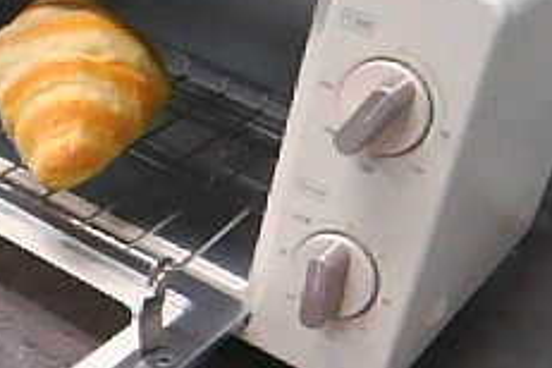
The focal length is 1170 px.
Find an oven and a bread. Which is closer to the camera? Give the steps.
Oven: at (376, 8), depth ~ 41.4 cm
Bread: at (77, 87), depth ~ 48.9 cm
Depths: 41.4 < 48.9
Closer: oven
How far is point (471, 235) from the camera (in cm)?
49.8
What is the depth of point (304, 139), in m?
0.450
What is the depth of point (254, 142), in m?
0.648
